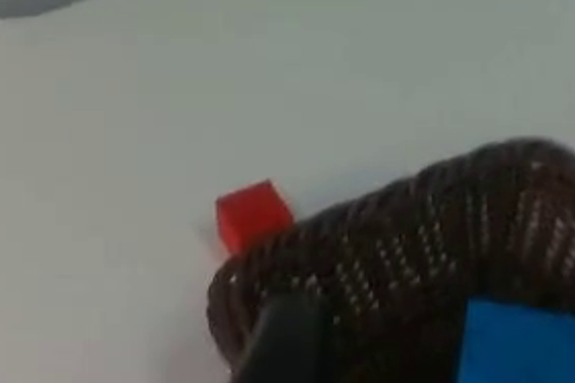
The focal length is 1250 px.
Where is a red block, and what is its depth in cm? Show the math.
Pixel: (252, 211)
Edges: (219, 231), (280, 198)
Size in pixels = sqrt((280 - 219)**2 + (231 - 198)**2) = 69 px
Real size ~ 3.4 cm
Depth = focal length * real size / size in pixels = 1250 * 3.4 / 69 = 61.6 cm
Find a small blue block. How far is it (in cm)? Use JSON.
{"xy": [526, 359], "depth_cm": 49.2}
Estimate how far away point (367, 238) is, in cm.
55.5
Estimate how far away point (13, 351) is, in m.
0.581
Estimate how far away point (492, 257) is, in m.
0.592
